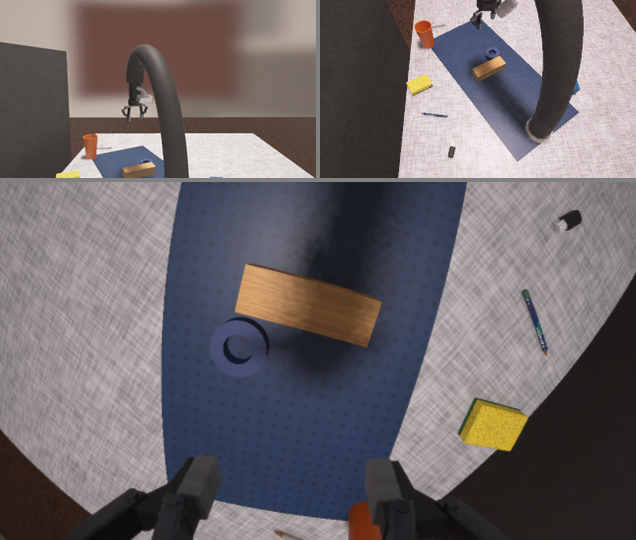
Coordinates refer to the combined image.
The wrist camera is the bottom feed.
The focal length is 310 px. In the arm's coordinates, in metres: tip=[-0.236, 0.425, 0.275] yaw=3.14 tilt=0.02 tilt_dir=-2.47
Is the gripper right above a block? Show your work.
Block: pixel (307, 304)
Going straight down, the gripper lands at: (306, 326)
Gap right in the picture ≈ 0.001 m
Gap up in the picture ≈ 0.029 m
Picture right, in the arm's axes = (cos(yaw), sin(yaw)) = (cos(3.14), sin(3.14)) = (-1.000, 0.002)
Picture up, in the arm's axes = (-sin(yaw), cos(yaw)) = (-0.002, -1.000)
Move = gap right × picture right + gap up × picture up = 0.001 × (-1.000, 0.002) + 0.029 × (-0.002, -1.000) = (-0.001, -0.029) m
Target = tip + move = (-0.236, 0.425) + (-0.001, -0.029) = (-0.237, 0.396) m
Length of the move = √((-0.001)² + (-0.029)²) = 0.029 m
Lined up (within 0.02 m)? 0.029 ≥ 0.02, so no
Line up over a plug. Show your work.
Plug: pixel (569, 220)
Going straight down, the gripper lands at: (306, 326)
Gap right in the picture ≈ 0.318 m
Gap up in the picture ≈ 0.153 m
Picture right, in the arm's axes = (cos(yaw), sin(yaw)) = (cos(3.14), sin(3.14)) = (-1.000, 0.002)
Picture up, in the arm's axes = (-sin(yaw), cos(yaw)) = (-0.002, -1.000)
Move = gap right × picture right + gap up × picture up = 0.318 × (-1.000, 0.002) + 0.153 × (-0.002, -1.000) = (-0.318, -0.152) m
Target = tip + move = (-0.236, 0.425) + (-0.318, -0.152) = (-0.554, 0.273) m
Length of the move = √((-0.318)² + (-0.152)²) = 0.352 m
Lined up to begin with (within 0.02 m)? 0.352 ≥ 0.02, so no
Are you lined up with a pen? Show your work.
Pen: pixel (535, 321)
Going straight down, the gripper lands at: (306, 326)
Gap right in the picture ≈ 0.278 m
Gap up in the picture ≈ 0.018 m
Picture right, in the arm's axes = (cos(yaw), sin(yaw)) = (cos(3.14), sin(3.14)) = (-1.000, 0.002)
Picture up, in the arm's axes = (-sin(yaw), cos(yaw)) = (-0.002, -1.000)
Move = gap right × picture right + gap up × picture up = 0.278 × (-1.000, 0.002) + 0.018 × (-0.002, -1.000) = (-0.278, -0.017) m
Target = tip + move = (-0.236, 0.425) + (-0.278, -0.017) = (-0.514, 0.408) m
Length of the move = √((-0.278)² + (-0.017)²) = 0.279 m
Lined up (within 0.02 m)? 0.279 ≥ 0.02, so no
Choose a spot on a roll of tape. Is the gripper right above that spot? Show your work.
Roll of tape: pixel (228, 358)
Going straight down, the gripper lands at: (306, 326)
Gap right in the picture ≈ -0.083 m
Gap up in the picture ≈ -0.028 m
Picture right, in the arm's axes = (cos(yaw), sin(yaw)) = (cos(3.14), sin(3.14)) = (-1.000, 0.002)
Picture up, in the arm's axes = (-sin(yaw), cos(yaw)) = (-0.002, -1.000)
Move = gap right × picture right + gap up × picture up = -0.083 × (-1.000, 0.002) + (-0.028) × (-0.002, -1.000) = (0.083, 0.028) m
Target = tip + move = (-0.236, 0.425) + (0.083, 0.028) = (-0.153, 0.453) m
Length of the move = √(0.083² + 0.028²) = 0.088 m
Lined up (within 0.02 m)? 0.088 ≥ 0.02, so no
